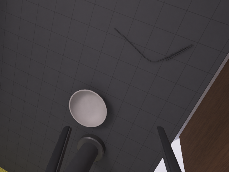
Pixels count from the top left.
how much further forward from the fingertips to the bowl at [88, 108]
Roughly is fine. 28 centimeters
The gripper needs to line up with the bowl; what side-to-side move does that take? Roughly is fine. left: 7 centimeters
